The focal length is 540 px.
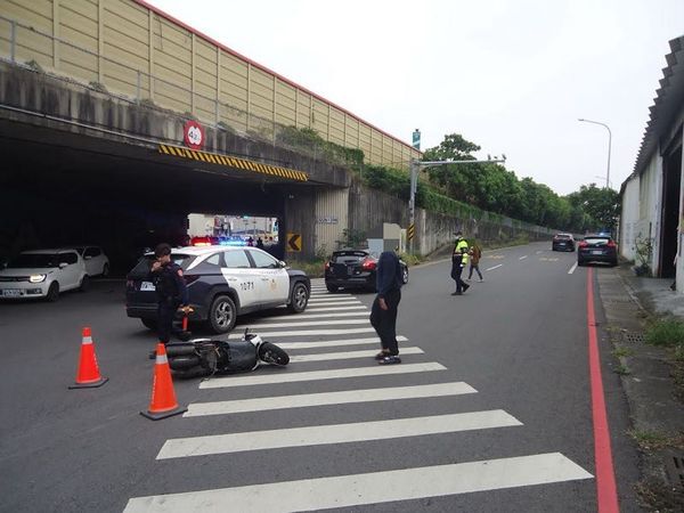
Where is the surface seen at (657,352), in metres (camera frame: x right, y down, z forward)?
(4.82, 1.47, 8.24)

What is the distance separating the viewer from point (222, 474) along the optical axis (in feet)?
13.5

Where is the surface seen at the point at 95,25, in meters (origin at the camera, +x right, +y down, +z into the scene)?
(-7.13, -6.67, 15.59)

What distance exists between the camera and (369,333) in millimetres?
9930

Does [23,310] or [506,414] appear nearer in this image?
[506,414]

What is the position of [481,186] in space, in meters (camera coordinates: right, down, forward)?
(13.31, -6.68, 51.44)

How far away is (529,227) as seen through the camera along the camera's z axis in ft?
240

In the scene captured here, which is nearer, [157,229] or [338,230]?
[338,230]

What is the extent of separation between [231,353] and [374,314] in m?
2.08

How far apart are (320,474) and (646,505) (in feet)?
7.50

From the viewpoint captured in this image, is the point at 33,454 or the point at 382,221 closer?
the point at 33,454

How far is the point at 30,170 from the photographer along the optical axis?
2125 centimetres

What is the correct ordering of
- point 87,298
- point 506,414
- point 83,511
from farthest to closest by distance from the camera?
1. point 87,298
2. point 506,414
3. point 83,511

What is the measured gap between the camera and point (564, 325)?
425 inches

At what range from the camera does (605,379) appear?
6.91 m

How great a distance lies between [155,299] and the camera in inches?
369

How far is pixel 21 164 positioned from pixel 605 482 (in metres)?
21.6

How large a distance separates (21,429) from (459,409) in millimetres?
4301

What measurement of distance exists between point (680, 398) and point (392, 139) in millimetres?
33361

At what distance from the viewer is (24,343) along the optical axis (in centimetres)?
916

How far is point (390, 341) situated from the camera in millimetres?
7672

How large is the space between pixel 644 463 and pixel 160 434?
164 inches

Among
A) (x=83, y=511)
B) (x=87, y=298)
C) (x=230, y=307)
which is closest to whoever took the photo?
(x=83, y=511)
